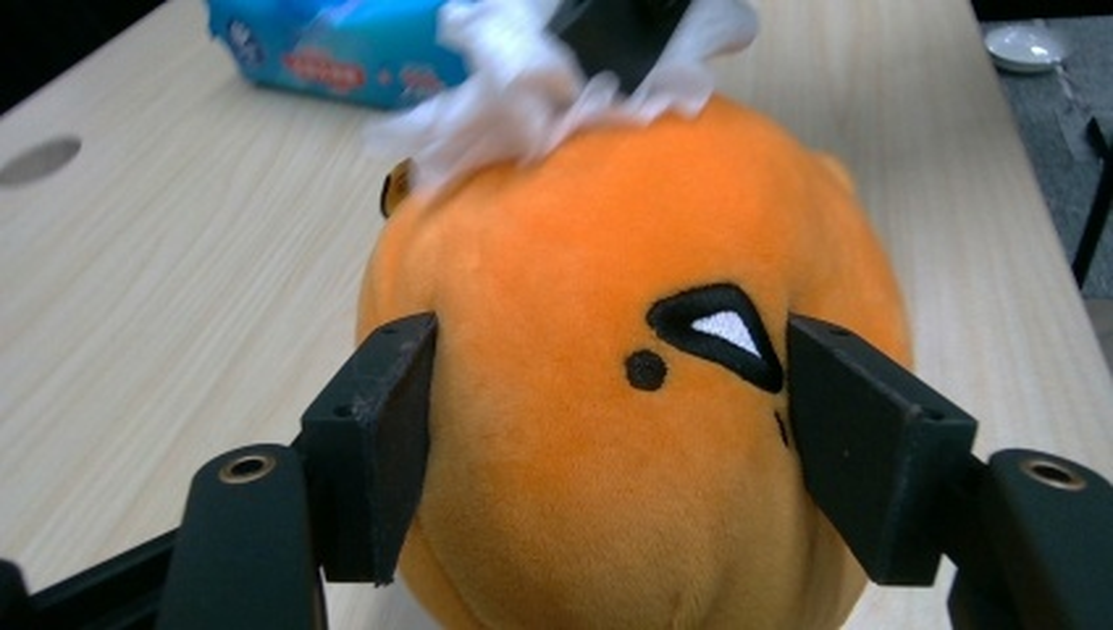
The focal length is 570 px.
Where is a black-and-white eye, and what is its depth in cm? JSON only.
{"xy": [704, 321], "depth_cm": 8.4}
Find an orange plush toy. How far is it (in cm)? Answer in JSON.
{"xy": [612, 261], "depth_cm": 8.5}
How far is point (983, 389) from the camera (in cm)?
16.7
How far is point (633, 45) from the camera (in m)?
0.115
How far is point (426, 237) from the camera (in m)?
0.097
